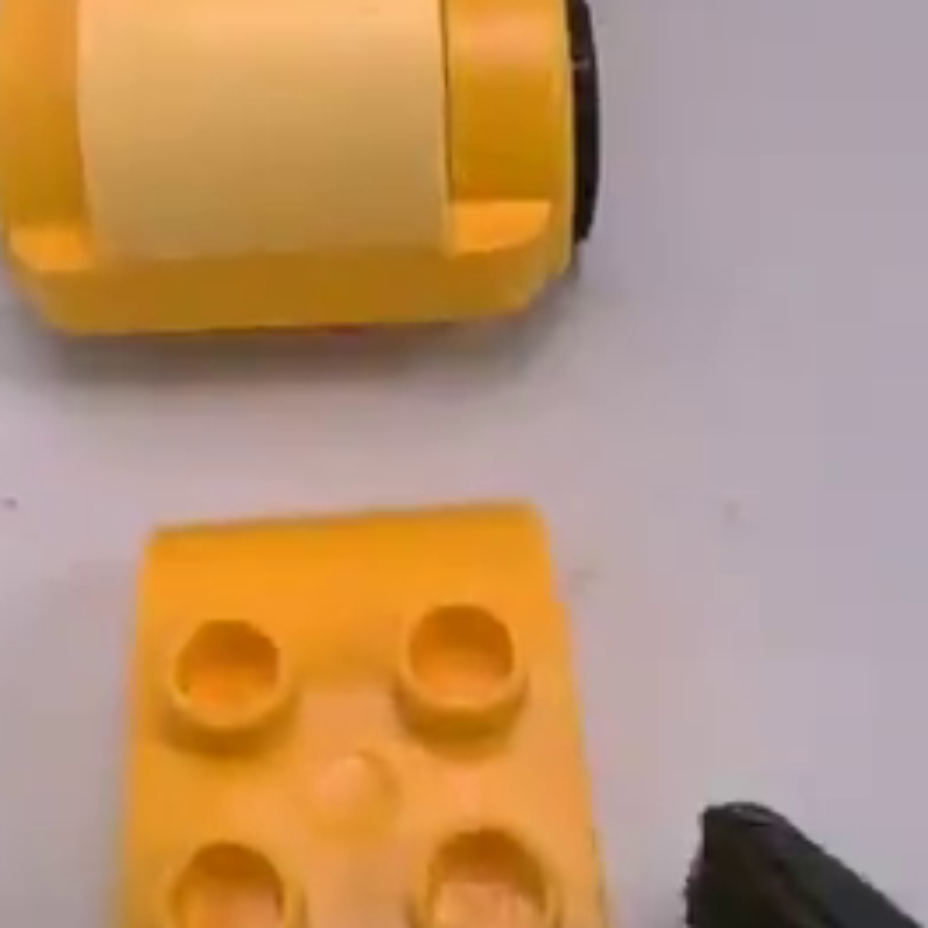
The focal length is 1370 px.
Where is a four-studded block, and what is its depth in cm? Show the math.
Location: (351, 807)
Opposite edges: (124, 861), (600, 861)
Size in the image = 600 - 124 = 476 px
Real size ≈ 3.0 cm
Distance from the camera = focal length × real size / size in the image = 1370 × 3.0 / 476 = 8.6 cm
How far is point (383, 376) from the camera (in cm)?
14.1
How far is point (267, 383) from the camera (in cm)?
14.2
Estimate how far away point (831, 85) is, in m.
0.162
